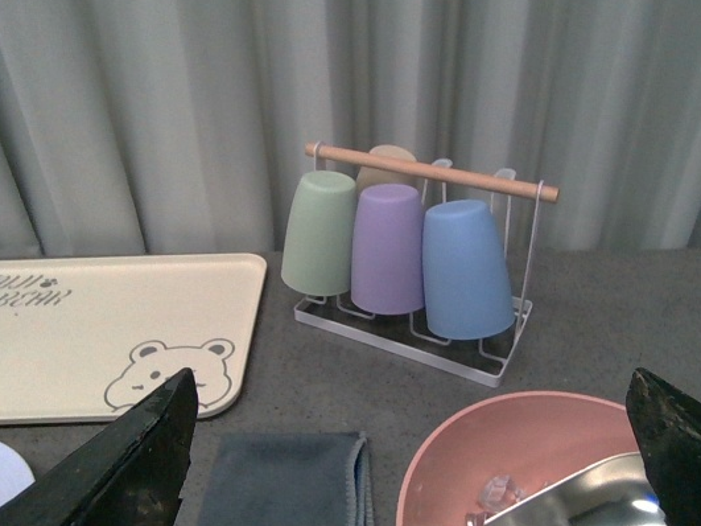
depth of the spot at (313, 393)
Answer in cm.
48.3
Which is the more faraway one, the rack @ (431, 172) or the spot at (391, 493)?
rack @ (431, 172)
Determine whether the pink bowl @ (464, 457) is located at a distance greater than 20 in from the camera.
No.
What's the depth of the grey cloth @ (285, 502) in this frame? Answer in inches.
14.8
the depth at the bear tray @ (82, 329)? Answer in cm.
57.8
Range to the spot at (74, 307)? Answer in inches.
24.2
